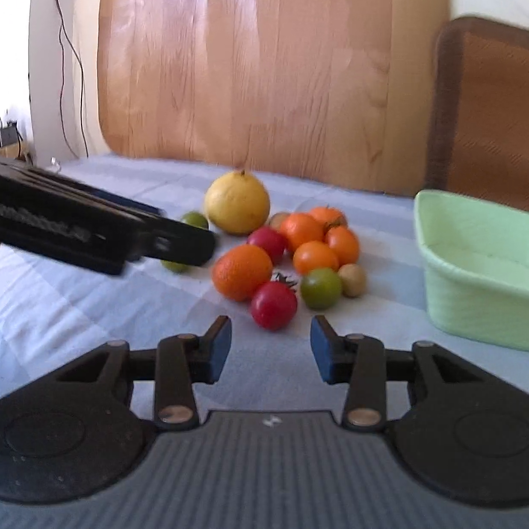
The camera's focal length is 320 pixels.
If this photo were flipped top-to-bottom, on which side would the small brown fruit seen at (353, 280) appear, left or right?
right

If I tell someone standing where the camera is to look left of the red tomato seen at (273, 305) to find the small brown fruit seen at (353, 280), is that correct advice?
no

